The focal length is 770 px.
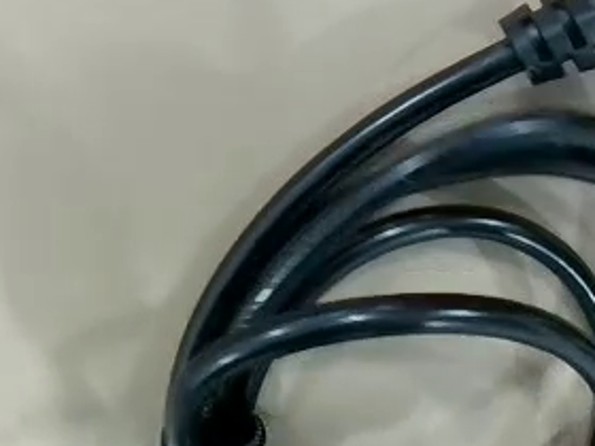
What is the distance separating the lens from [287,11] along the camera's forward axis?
127 mm

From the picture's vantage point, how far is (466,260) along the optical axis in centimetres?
14.5

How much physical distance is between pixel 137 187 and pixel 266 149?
2.4 cm

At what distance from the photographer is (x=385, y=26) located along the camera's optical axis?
12.9 cm

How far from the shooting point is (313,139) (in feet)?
0.44

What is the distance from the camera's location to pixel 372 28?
12.9cm

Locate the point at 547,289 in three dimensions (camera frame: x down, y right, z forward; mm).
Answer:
(12, 50, 148)

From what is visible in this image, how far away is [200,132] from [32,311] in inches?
1.88

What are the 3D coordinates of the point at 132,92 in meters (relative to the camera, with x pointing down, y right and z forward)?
(-0.023, -0.028, 0.130)

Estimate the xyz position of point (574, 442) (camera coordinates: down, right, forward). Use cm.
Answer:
(4.7, 6.3, 16.0)

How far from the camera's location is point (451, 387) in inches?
6.03

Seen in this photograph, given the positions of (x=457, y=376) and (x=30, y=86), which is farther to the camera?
(x=457, y=376)

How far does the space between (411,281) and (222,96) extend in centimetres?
4.9

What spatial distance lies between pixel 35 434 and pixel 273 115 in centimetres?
8.2

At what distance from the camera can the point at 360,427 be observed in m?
0.15

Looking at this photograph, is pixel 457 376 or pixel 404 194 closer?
pixel 404 194

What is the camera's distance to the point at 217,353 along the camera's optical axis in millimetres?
125

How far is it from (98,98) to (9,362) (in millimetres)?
57

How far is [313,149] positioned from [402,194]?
0.02m

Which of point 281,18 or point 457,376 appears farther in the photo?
point 457,376

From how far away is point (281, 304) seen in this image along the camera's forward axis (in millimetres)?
133
